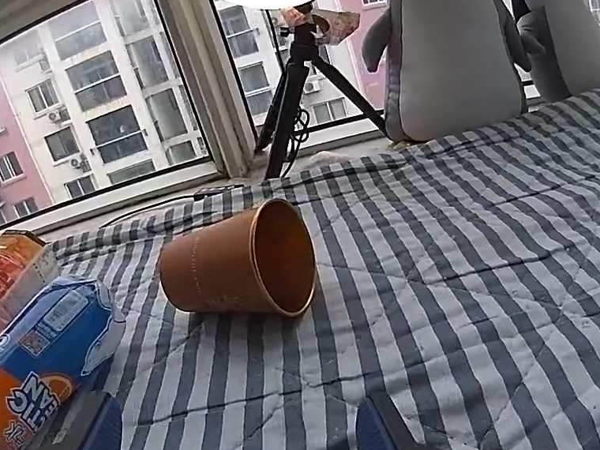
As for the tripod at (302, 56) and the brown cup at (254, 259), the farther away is the tripod.
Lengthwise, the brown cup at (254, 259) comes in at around 103 mm.
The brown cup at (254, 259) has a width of 58 mm.
